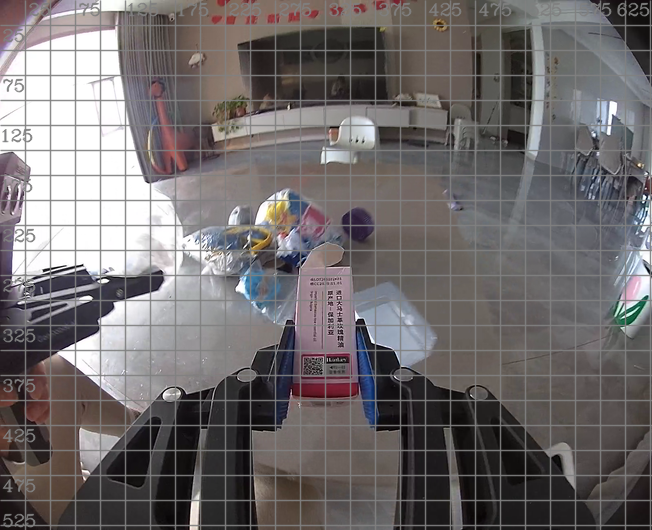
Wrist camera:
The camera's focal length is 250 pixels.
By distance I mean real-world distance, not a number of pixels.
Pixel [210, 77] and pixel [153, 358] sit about 334.3 cm from each other.
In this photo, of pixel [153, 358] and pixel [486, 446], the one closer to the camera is pixel [486, 446].
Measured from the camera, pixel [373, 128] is 137.7 cm away.
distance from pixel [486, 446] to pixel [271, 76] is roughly 317.1 cm
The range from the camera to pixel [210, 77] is 215.0 cm.
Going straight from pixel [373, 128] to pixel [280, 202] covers 137.5 cm.
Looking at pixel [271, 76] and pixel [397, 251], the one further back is pixel [271, 76].
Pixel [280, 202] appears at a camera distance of 31.0 cm.
